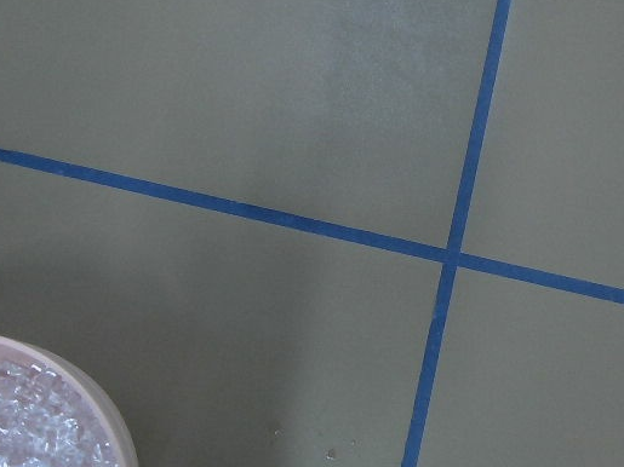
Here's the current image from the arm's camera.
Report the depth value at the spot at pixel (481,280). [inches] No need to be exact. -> 16 in.
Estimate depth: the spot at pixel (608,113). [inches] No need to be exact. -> 16 in.
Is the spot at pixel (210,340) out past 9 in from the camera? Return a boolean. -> True
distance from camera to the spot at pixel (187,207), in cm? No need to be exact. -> 41 cm.
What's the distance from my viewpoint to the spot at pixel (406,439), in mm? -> 387 mm.
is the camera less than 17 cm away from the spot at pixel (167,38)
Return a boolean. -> False
